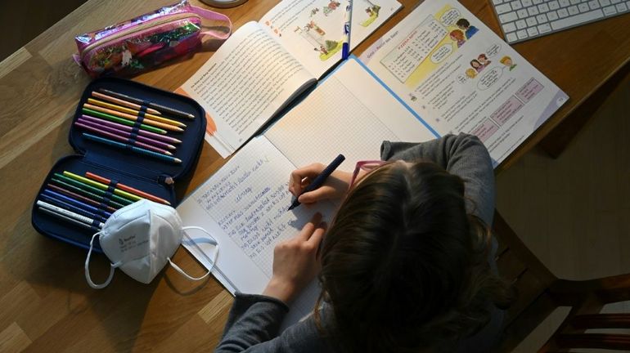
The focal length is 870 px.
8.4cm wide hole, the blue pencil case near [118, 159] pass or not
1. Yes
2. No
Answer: 2.
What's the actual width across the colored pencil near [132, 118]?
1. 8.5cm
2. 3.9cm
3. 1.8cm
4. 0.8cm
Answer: 4.
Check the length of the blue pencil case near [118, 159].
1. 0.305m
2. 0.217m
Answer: 1.
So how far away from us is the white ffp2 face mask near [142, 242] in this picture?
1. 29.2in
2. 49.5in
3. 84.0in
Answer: 2.
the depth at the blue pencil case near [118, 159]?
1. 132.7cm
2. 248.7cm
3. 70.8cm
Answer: 1.
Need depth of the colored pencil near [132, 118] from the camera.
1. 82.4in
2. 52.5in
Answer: 2.
